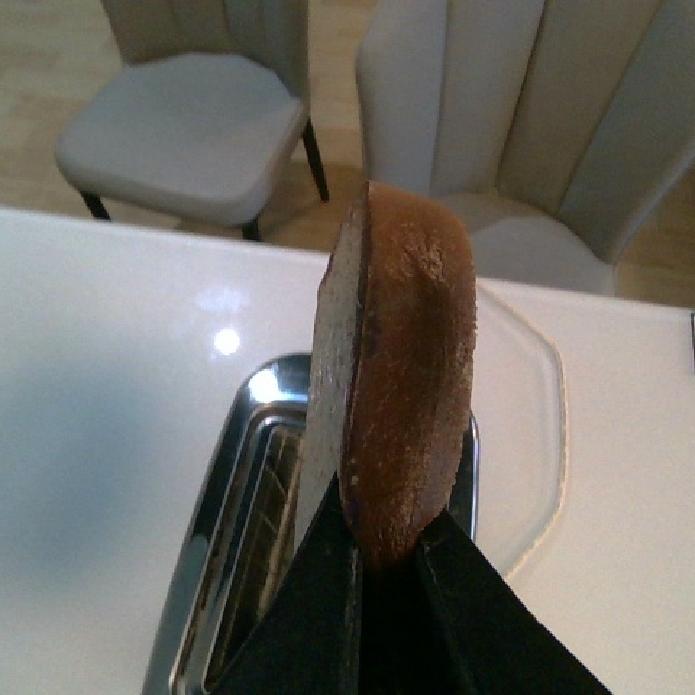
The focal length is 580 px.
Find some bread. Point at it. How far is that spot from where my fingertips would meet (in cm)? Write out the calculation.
Where the fingertips would meet: at (374, 483), depth ≈ 10.0 cm
Bread: at (394, 339), depth ≈ 7.7 cm
Forward = object depth − fingertip depth = 7.7 − 10.0 = -2.3 cm
Right of the fingertips ≈ 0.1 cm
Down from the fingertips ≈ -2.4 cm
Total distance = √(forward² + right² + down²) = √((-2.3)² + 0.1² + (-2.4)²) = 3.3 cm
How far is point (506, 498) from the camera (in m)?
0.507
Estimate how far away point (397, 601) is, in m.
0.077
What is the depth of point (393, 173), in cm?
93.7
